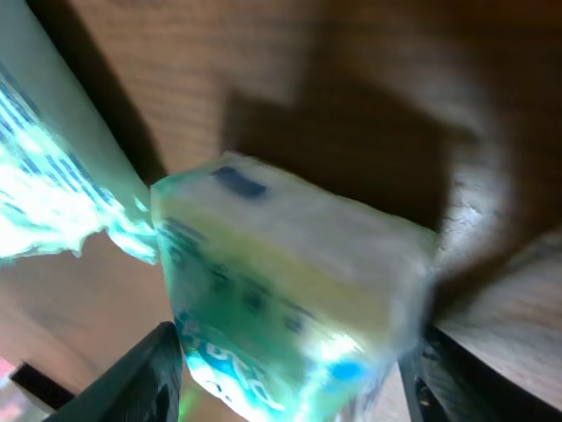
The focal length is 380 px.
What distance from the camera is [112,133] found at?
0.109 m

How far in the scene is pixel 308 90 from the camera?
0.073 meters

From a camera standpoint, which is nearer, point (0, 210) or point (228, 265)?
point (228, 265)

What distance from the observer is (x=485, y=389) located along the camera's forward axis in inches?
2.37

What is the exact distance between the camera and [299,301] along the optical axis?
6.5 cm

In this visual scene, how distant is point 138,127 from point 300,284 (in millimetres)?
66

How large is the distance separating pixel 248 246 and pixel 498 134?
0.046m

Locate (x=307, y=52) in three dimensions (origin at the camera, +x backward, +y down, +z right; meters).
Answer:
(-0.068, -0.029, 0.005)

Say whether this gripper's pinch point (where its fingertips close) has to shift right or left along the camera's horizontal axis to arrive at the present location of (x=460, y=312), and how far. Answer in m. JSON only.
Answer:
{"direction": "right", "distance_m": 0.041}

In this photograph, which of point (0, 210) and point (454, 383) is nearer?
point (454, 383)

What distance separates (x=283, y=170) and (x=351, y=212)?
0.020 metres

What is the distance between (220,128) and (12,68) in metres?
0.047

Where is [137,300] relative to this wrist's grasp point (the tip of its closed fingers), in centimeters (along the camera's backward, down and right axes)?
(-7.6, 0.6, -6.4)

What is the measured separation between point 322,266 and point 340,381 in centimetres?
2.2

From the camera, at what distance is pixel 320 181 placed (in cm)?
8.4

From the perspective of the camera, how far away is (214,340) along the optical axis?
0.083m

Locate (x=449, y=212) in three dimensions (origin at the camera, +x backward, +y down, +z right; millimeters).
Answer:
(-73, 0, 33)

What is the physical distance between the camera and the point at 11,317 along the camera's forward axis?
324mm

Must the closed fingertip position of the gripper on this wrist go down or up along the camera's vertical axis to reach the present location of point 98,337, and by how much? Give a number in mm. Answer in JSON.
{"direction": "down", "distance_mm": 43}

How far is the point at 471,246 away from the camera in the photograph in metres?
0.075

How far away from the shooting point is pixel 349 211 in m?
0.076

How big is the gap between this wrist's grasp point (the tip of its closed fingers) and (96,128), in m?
0.073

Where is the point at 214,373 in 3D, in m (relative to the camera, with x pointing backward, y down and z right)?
(-0.089, 0.038, -0.015)

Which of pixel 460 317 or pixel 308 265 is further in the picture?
pixel 460 317

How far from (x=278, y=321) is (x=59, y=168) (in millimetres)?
64
